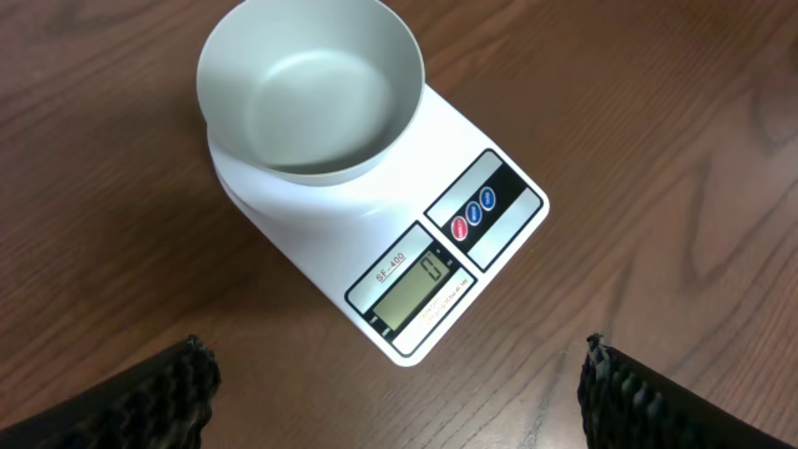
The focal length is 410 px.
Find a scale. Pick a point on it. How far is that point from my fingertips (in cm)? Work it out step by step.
Where the fingertips would meet: at (399, 368), depth ≈ 9.5 cm
Scale: at (403, 237), depth ≈ 25.8 cm
Ahead = object depth - fingertip depth = 25.8 - 9.5 = 16.3 cm
Right of the fingertips ≈ 0.1 cm
Down from the fingertips ≈ -2.5 cm
Distance = sqrt(ahead^2 + right^2 + down^2) = sqrt(16.3^2 + 0.1^2 + (-2.5)^2) = 16.5 cm
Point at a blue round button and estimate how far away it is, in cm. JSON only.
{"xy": [486, 193], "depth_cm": 27.3}
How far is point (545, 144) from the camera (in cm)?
30.9
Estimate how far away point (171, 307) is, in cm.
25.5
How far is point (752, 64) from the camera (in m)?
0.348
